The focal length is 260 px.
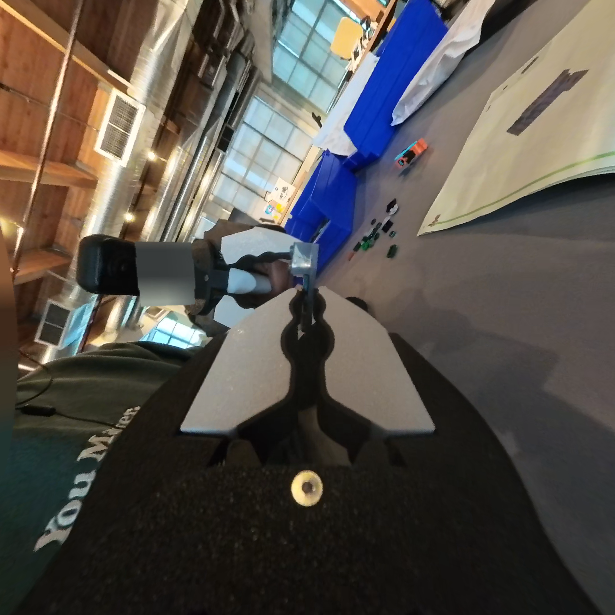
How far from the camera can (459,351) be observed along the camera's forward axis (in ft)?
0.569

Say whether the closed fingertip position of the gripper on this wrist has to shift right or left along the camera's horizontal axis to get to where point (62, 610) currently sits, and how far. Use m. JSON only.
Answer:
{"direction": "left", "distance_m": 0.035}

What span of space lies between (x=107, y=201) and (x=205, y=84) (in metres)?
2.879

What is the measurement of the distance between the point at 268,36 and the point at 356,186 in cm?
638.1

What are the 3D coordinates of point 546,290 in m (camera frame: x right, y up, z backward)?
(0.132, 0.009, -0.142)

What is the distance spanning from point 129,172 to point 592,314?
428.0 cm

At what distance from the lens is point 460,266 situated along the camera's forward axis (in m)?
0.209

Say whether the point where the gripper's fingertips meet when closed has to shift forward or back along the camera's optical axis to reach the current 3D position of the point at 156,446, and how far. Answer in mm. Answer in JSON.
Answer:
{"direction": "back", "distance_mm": 84}

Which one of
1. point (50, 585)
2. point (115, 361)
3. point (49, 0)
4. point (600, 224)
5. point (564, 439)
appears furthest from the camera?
point (49, 0)

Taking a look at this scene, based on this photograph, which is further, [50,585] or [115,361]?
[115,361]

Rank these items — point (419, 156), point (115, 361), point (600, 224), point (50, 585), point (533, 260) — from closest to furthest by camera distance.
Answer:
point (50, 585) → point (600, 224) → point (533, 260) → point (115, 361) → point (419, 156)

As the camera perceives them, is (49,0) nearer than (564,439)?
No

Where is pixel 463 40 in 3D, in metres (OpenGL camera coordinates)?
(0.204, 0.350, -0.338)

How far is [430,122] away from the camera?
0.407 meters

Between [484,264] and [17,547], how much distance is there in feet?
1.099

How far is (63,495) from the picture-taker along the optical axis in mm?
163

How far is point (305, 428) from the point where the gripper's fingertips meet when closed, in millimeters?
227

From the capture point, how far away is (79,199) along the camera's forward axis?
11.347 ft

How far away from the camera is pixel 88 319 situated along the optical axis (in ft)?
12.558

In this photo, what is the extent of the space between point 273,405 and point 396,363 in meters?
0.041

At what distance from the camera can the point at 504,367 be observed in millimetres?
144

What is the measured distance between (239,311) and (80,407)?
0.549ft

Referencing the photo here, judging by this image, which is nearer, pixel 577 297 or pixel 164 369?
pixel 577 297

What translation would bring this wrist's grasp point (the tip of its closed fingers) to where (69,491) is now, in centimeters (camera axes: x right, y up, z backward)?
(-15.2, -12.6, -2.1)

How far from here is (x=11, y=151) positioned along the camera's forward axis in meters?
2.599

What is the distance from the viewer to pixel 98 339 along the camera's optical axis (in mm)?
4902

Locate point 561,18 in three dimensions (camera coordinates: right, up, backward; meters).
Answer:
(0.234, 0.266, -0.238)
